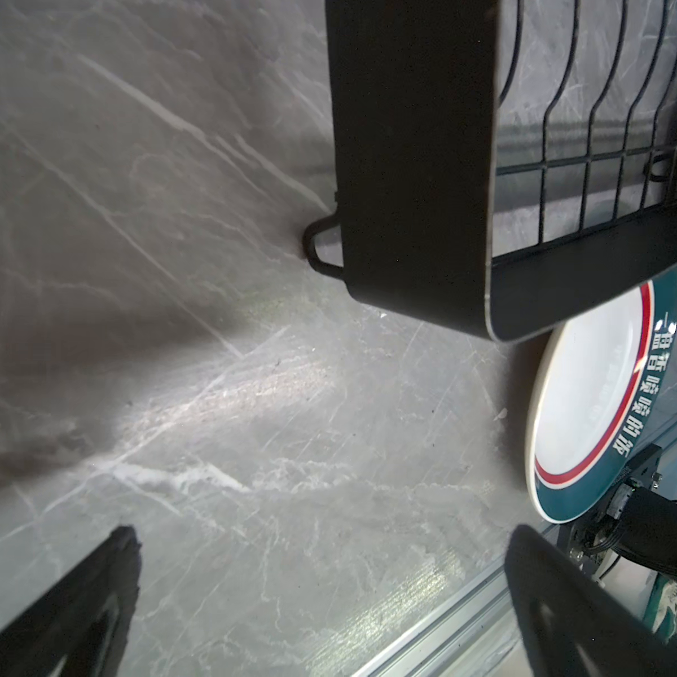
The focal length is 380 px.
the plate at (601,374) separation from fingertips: 12.2 in
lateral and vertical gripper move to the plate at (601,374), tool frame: right: 8.9 in and down: 3.1 in
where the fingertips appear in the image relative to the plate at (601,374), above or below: below
